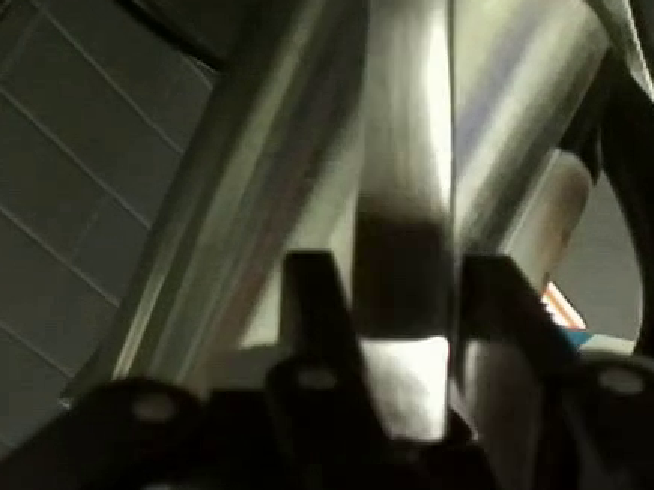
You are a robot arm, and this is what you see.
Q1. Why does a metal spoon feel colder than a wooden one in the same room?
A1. Metal conducts heat away from your hand faster than wood does.

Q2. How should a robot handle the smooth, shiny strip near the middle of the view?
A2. Grip firmly and move slowly

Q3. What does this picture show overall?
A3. A close-up view past black gripper fingers shows shiny silver metallic surfaces, with a dark tiled surface with pale lines on the left.

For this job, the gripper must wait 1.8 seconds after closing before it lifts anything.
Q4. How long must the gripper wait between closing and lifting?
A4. 1.8 seconds

Q5. Does the camera see the spot at (x=98, y=66) from a shorter distance than the spot at (x=333, y=347)?
A5. nope

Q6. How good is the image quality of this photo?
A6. It is dim and blurry, with bright glare on the shiny surfaces.

